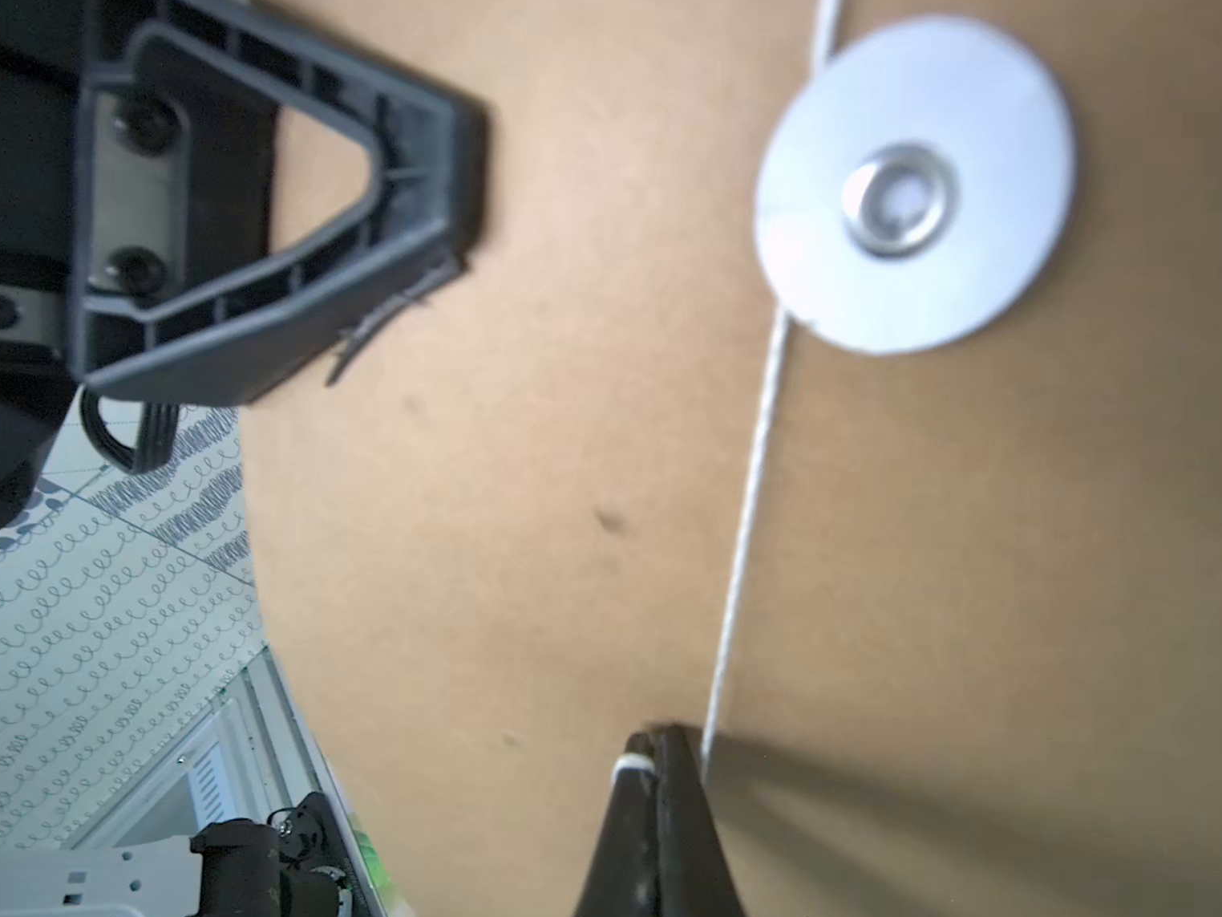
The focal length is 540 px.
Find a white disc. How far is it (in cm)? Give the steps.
Location: (914, 186)
Endpoints: (785, 114), (1045, 258)
Size in the image = sqrt((1045 - 785)^2 + (258 - 114)^2) = 297 px
Physical size: about 2.4 cm
Depth = focal length * physical size / size in the image = 540 * 2.4 / 297 = 4.4 cm
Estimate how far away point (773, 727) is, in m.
0.075
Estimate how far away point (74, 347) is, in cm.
8.9
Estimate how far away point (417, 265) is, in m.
0.068
